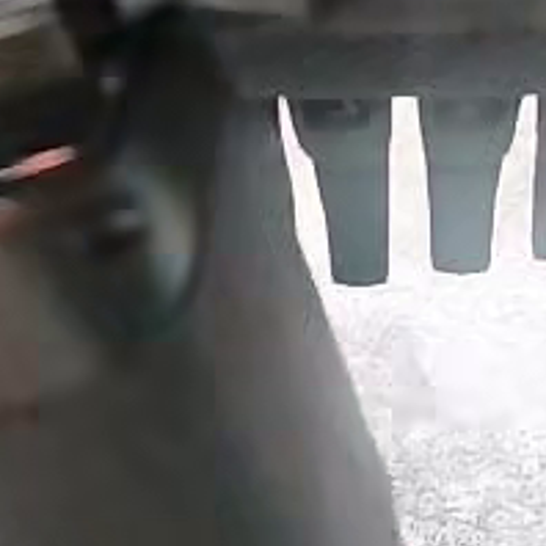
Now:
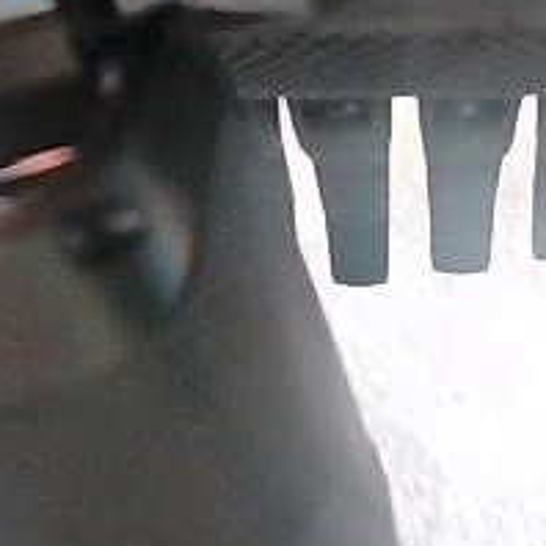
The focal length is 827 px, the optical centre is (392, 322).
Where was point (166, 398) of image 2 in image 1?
on the gripper
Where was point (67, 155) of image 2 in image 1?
on the gripper
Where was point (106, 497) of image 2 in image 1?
on the gripper
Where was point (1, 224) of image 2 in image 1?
on the gripper
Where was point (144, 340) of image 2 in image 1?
on the gripper
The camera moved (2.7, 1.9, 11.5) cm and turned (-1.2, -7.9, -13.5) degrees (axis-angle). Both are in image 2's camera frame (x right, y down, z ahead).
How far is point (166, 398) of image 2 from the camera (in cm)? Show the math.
In image 1: it moves with the camera, so can't triangulate
Depth ≈ 5.8 cm
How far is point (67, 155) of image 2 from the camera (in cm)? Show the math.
In image 1: it moves with the camera, so can't triangulate
Depth ≈ 5.2 cm
